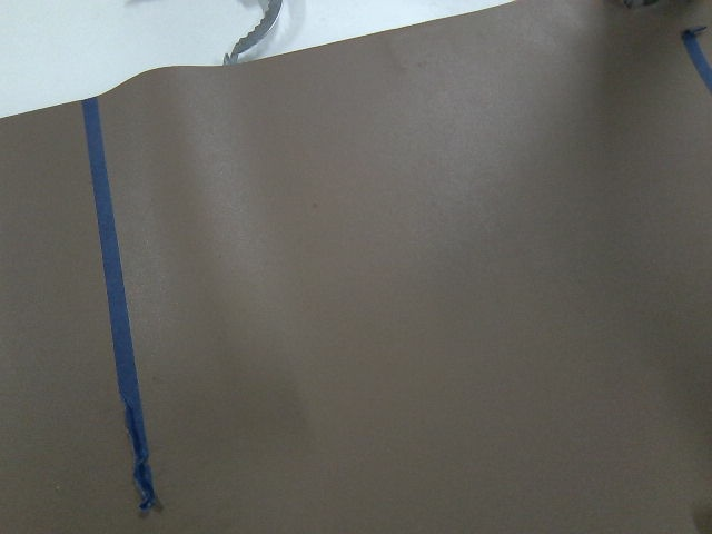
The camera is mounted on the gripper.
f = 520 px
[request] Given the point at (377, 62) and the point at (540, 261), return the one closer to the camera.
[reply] The point at (540, 261) is closest.
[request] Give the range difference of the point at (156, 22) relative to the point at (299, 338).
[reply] 211 millimeters.
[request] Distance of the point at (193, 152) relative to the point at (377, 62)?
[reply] 136 millimeters or so.
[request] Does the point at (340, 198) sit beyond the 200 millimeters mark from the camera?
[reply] yes
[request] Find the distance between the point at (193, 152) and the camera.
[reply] Close to 322 millimeters.
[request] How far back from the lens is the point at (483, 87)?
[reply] Looks like 341 millimeters.
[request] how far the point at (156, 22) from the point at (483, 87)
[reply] I'd say 335 millimeters.
